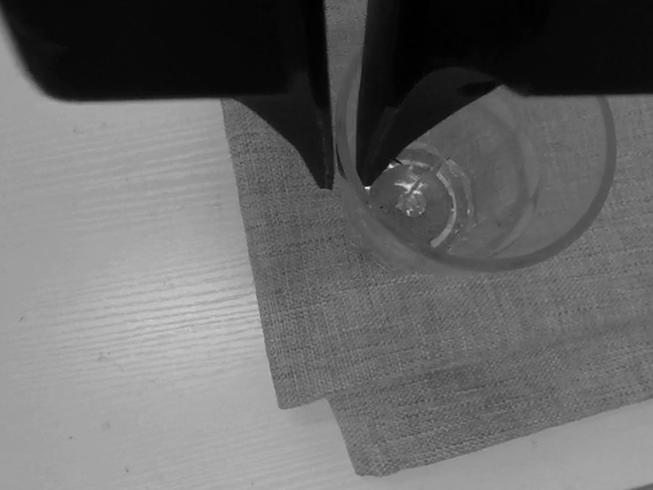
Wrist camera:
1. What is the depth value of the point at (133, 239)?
8.5 inches
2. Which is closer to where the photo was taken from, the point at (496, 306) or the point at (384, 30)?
the point at (384, 30)
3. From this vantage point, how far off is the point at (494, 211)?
7.6 inches
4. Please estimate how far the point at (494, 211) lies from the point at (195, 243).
5.4 inches
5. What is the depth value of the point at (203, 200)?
8.7 inches
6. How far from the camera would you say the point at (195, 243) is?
8.6 inches
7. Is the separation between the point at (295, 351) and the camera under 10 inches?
yes
